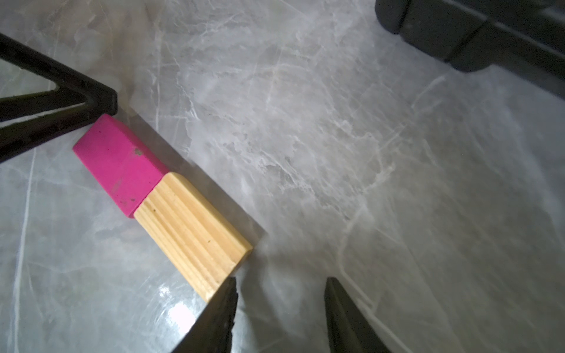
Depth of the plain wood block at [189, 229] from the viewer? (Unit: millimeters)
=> 100 millimeters
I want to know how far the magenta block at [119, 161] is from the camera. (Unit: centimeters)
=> 11.3 centimeters
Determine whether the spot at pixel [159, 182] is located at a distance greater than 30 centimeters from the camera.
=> No
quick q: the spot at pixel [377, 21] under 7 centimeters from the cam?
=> No
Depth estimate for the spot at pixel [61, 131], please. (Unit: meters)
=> 0.107 meters
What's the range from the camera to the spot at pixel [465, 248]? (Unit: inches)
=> 3.8 inches
